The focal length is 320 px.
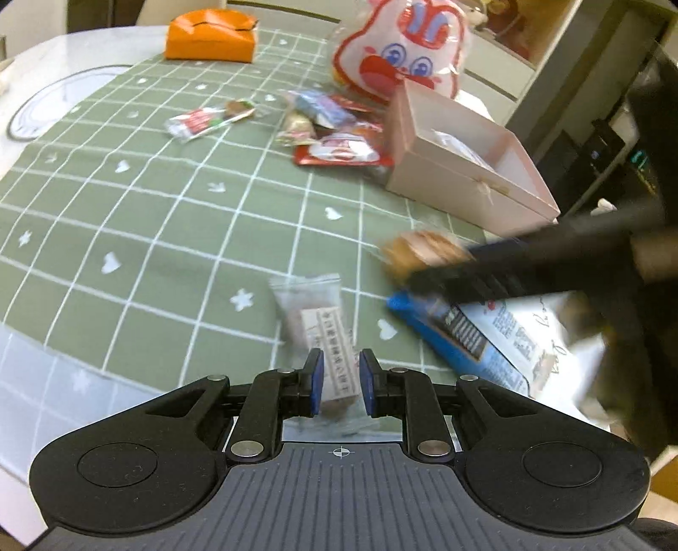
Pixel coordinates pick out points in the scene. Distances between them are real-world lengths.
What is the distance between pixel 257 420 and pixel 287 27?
4.860 feet

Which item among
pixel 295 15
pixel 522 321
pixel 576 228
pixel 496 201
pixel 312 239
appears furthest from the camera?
pixel 295 15

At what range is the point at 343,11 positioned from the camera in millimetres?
963

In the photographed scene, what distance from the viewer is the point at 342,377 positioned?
0.16 m

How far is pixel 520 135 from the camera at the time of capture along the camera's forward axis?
2.55 m

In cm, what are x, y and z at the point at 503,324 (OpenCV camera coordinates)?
(13.1, 3.5, 22.9)

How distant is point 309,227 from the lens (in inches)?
9.70

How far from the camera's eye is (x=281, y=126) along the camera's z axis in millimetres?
323

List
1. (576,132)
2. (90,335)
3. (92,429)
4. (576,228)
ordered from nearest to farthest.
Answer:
(92,429) < (576,228) < (90,335) < (576,132)

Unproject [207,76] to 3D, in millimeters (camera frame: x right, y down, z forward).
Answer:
(-192, -294, 359)

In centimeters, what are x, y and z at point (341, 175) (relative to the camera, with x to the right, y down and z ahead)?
(0.2, -10.3, 30.0)

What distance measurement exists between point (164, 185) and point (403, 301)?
0.21 meters

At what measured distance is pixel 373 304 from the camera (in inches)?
8.84

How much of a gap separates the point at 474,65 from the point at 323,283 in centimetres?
139.9

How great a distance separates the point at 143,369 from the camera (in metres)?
0.15

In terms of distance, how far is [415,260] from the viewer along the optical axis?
205 millimetres

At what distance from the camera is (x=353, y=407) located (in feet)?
0.54

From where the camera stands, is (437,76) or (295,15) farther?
(295,15)

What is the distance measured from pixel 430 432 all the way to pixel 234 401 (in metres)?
0.06

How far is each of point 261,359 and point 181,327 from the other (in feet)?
0.17

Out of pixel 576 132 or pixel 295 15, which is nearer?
pixel 295 15

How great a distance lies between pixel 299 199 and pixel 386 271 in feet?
0.31

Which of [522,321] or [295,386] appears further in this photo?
[522,321]
